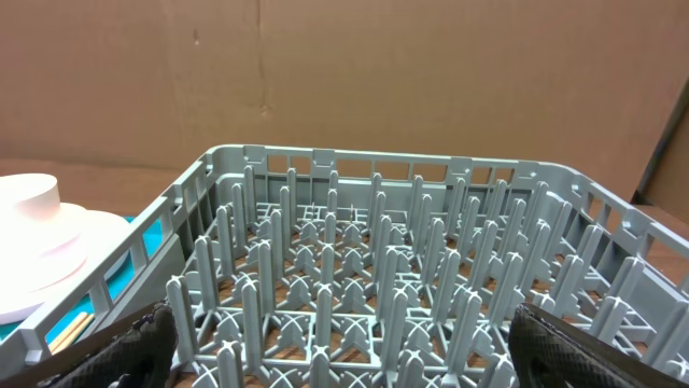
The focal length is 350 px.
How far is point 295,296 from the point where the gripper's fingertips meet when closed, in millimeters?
252

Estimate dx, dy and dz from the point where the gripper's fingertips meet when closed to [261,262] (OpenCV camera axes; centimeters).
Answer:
(-6.6, 2.3, 19.4)

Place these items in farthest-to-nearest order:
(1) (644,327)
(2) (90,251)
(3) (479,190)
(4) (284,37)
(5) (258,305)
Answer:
(4) (284,37) > (3) (479,190) > (2) (90,251) > (1) (644,327) > (5) (258,305)

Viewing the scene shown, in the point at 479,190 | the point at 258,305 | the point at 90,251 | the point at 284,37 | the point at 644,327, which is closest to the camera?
the point at 258,305

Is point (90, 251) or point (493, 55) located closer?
point (90, 251)

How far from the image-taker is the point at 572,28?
49.9 cm

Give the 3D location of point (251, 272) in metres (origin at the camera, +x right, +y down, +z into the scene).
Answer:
(-0.099, 0.087, 0.383)

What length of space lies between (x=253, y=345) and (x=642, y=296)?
0.366 m

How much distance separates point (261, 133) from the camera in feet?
1.945

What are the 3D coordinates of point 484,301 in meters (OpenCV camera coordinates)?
(0.147, 0.111, 0.357)

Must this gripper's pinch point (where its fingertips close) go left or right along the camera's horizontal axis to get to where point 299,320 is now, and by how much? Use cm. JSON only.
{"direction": "left", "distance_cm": 3.6}

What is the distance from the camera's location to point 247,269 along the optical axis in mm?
379

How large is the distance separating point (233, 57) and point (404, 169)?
0.317 metres

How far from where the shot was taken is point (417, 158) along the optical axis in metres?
0.463

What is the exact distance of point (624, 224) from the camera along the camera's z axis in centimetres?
35.6

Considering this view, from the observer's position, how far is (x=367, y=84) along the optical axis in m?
0.550

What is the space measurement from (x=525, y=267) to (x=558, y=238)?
10.8 centimetres

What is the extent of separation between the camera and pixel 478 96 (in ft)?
1.792

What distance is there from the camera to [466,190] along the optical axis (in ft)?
1.579

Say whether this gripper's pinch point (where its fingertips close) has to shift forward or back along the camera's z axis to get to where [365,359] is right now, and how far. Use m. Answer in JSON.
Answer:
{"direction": "forward", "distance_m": 0.197}

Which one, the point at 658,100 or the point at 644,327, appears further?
the point at 658,100

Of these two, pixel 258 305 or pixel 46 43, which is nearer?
pixel 258 305

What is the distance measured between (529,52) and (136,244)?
562mm

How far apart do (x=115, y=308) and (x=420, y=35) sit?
1.640 feet

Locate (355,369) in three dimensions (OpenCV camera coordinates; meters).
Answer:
(0.011, 0.135, 0.266)

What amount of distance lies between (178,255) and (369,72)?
0.377 metres

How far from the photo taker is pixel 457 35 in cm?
51.3
